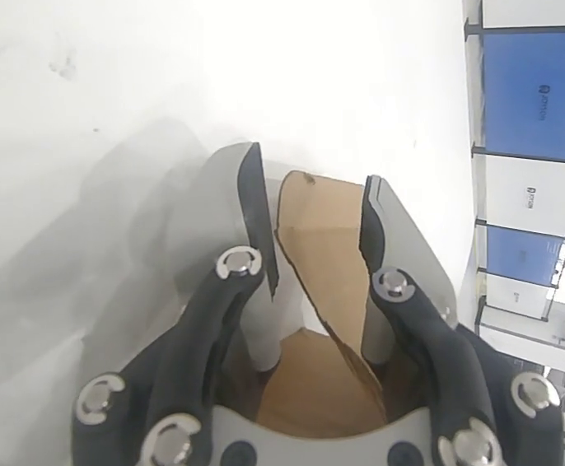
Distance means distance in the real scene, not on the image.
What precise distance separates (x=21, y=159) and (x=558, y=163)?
437.2cm

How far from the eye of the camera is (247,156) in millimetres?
117

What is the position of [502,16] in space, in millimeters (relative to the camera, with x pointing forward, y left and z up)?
(2628, -1655, 1624)

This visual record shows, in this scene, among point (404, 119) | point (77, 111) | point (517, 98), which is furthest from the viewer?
point (517, 98)

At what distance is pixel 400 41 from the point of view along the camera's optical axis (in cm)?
25.6

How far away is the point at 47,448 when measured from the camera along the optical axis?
0.363 ft

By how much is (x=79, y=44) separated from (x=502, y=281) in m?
6.37

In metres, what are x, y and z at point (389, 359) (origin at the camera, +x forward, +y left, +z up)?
(0.090, -0.024, -0.029)

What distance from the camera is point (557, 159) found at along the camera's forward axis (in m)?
3.42

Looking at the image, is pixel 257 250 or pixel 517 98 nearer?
pixel 257 250

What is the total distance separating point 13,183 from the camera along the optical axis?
0.09 metres

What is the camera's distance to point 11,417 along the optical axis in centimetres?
10.1

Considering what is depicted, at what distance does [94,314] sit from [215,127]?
6.7cm

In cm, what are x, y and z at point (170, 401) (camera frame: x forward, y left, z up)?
(7.2, 1.9, -2.9)

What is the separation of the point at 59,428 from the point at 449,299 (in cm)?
10.6

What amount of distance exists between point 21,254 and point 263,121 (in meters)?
0.09

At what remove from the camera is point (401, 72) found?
0.27m

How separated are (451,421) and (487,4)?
344.6cm

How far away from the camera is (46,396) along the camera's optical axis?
10.7 centimetres

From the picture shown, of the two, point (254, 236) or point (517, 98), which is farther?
point (517, 98)

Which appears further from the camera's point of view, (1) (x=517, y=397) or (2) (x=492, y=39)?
(2) (x=492, y=39)

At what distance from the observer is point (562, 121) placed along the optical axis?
3.05 metres

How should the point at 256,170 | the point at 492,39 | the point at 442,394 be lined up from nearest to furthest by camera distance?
the point at 442,394
the point at 256,170
the point at 492,39
